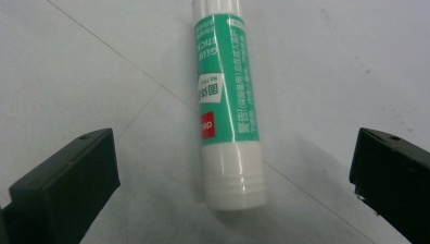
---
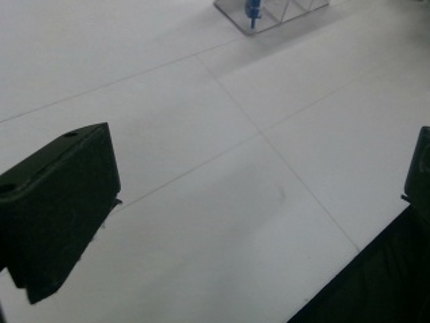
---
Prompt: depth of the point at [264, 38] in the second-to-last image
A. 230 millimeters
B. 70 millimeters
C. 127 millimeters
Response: C

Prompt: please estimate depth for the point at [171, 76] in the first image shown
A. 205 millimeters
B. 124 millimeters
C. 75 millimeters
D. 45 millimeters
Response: B

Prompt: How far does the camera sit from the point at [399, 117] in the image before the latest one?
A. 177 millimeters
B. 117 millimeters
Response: B

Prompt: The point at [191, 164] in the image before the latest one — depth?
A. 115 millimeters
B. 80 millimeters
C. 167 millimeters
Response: A

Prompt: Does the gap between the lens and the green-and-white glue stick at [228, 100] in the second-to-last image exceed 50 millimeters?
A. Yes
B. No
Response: A

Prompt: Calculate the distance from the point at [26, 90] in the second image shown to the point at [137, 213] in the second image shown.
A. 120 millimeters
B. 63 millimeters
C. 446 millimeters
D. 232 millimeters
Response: A

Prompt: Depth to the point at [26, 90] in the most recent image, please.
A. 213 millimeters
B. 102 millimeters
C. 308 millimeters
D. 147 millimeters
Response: A

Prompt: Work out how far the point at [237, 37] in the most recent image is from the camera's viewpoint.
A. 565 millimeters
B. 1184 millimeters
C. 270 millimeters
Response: C

